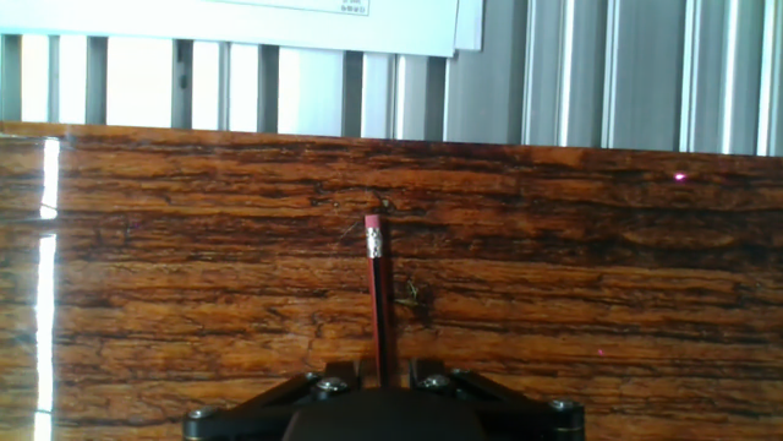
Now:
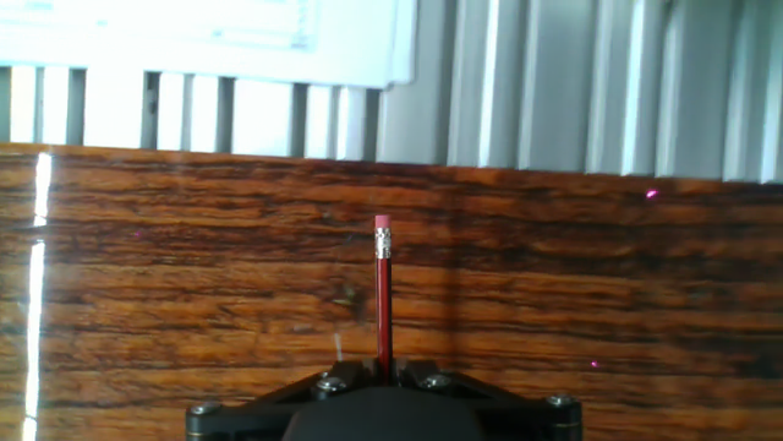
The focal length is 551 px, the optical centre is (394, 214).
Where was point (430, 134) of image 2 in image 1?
[503, 108]
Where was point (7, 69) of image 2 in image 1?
[17, 37]
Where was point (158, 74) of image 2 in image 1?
[190, 42]
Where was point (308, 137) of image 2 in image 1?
[364, 114]
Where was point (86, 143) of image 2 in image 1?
[109, 123]
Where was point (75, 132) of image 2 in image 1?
[96, 110]
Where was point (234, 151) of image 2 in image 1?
[279, 130]
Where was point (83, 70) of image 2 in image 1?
[104, 38]
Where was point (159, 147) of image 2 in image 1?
[193, 126]
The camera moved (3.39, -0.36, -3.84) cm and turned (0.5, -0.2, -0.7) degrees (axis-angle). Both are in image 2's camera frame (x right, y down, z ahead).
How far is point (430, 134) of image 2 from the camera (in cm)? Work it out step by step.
Match in image 1: (503, 108)
Lens distortion: small
Corrected for the turn = (503, 108) rotated by (-0.5, 0.2, 0.7) degrees = (506, 114)
Disparity in x = 506 - 430 = 76 px
Pixels from centre = 506 - 394 = 112 px
Depth = (focal length * move right - pixels from centre * move ahead) / disparity = (551 * 3.39 - 112 * (-3.84)) / 76 = (1867.89 - (-430.08)) / 76 = 2297.97 / 76 = 30.2 cm
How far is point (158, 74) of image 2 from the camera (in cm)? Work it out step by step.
Match in image 1: (190, 42)
Lens distortion: small
Corrected for the turn = (190, 42) rotated by (-0.5, 0.2, 0.7) degrees = (195, 45)
Disparity in x = 195 - 158 = 37 px
Pixels from centre = 195 - 394 = -199 px
Depth = (focal length * move right - pixels from centre * move ahead) / disparity = (551 * 3.39 - (-199) * (-3.84)) / 37 = (1867.89 - 764.16) / 37 = 1103.73 / 37 = 29.8 cm
